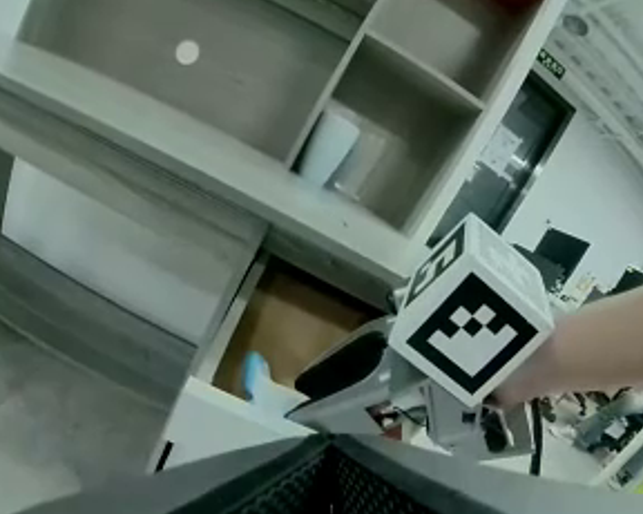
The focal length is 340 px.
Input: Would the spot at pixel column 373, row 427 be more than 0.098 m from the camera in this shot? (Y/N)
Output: Y
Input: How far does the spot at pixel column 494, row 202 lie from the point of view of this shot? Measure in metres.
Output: approximately 3.510 m
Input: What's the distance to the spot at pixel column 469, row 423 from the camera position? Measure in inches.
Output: approximately 7.1 in
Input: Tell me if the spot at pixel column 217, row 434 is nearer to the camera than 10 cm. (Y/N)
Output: N
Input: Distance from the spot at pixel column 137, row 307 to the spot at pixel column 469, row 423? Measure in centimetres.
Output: approximately 68.3 cm
